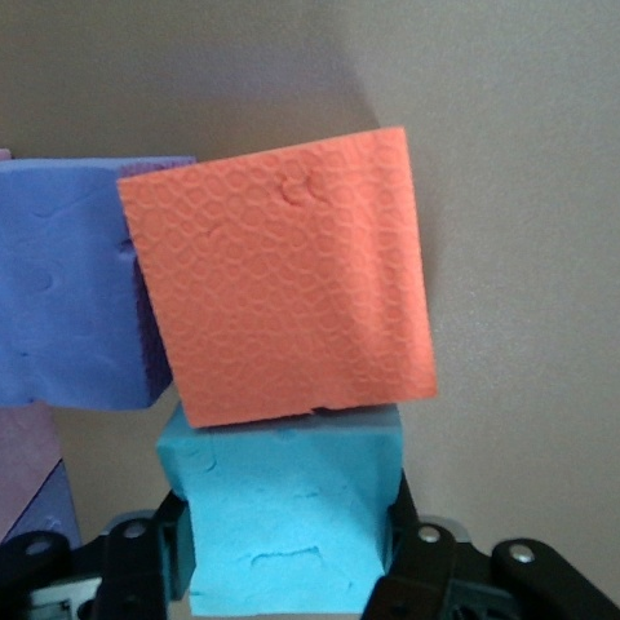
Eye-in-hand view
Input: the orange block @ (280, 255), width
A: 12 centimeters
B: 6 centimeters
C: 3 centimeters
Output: B
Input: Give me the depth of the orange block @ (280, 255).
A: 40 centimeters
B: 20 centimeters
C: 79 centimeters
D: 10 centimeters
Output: D
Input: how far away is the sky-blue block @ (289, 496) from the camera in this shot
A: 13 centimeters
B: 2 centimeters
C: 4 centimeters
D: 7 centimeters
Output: A
